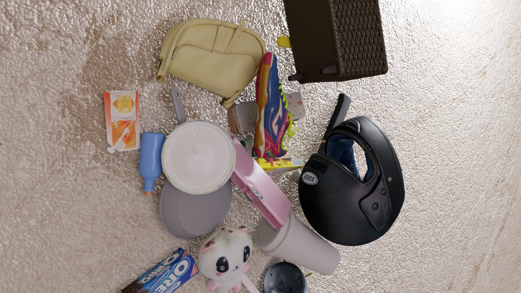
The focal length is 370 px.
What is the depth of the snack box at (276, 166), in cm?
97.2
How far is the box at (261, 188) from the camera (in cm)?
87.3
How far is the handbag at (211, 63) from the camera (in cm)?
82.0
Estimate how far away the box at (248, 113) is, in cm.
95.0
